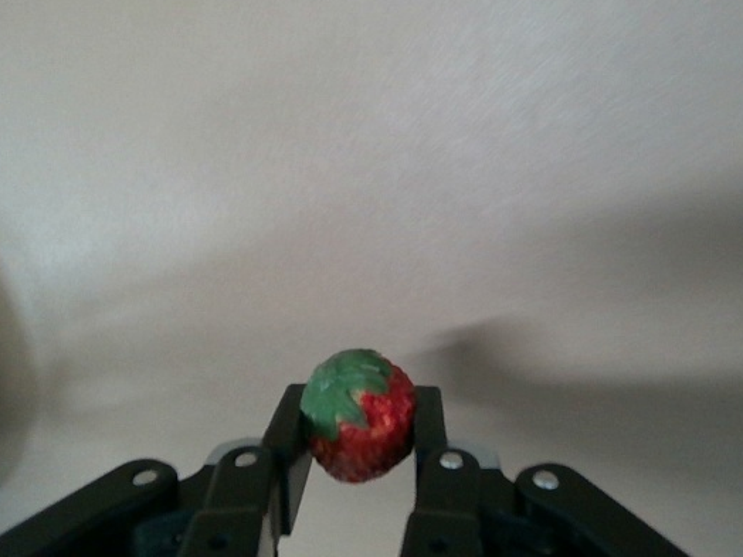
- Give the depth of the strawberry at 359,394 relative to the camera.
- ~136 mm
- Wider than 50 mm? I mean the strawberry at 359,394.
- No
